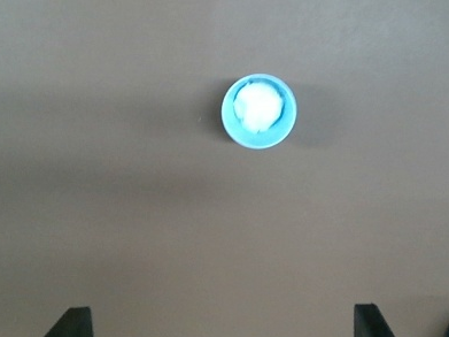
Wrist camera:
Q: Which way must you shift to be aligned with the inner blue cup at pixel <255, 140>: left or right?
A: right
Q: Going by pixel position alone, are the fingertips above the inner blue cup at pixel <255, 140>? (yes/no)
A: no
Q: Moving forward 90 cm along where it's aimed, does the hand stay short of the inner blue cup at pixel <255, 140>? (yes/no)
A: no
